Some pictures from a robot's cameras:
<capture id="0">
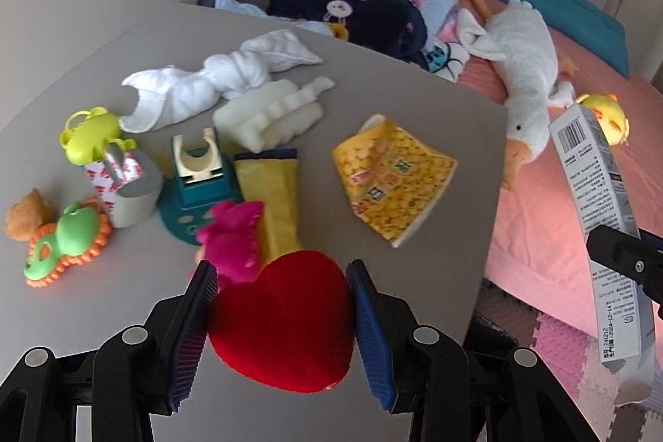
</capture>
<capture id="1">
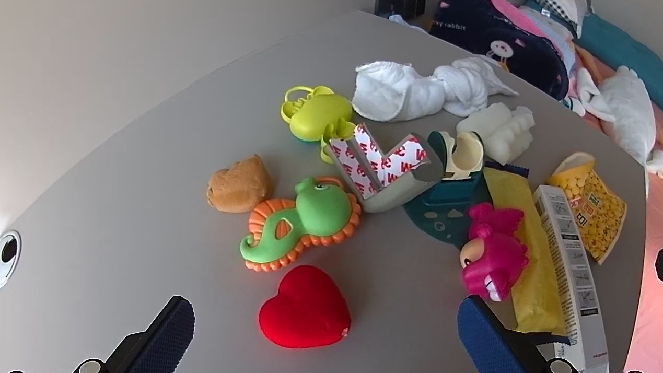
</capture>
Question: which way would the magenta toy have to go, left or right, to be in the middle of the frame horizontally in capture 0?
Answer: Right

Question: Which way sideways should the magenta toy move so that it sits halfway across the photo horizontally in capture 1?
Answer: Left

